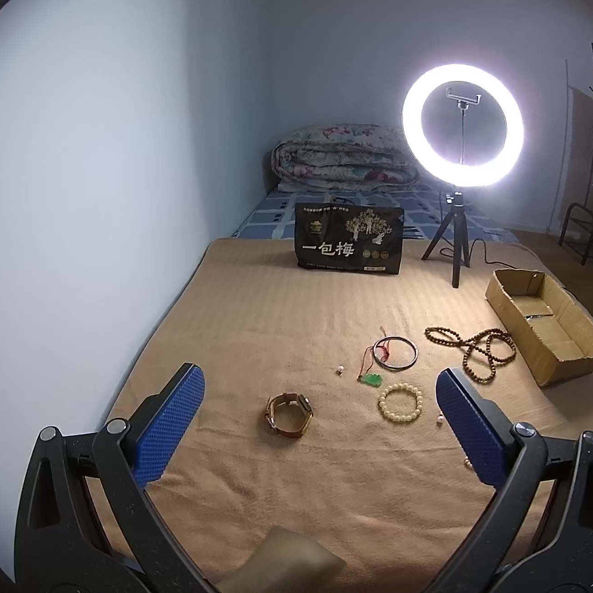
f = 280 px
- the black printed bag length: 23cm
- d(the tan blanket at (388, 495), the brown-strapped watch at (284, 398)): 18cm
- estimated width of the black printed bag: 14cm
- the black printed bag or the brown-strapped watch in front: the brown-strapped watch
- the tan blanket distance to camera: 23cm
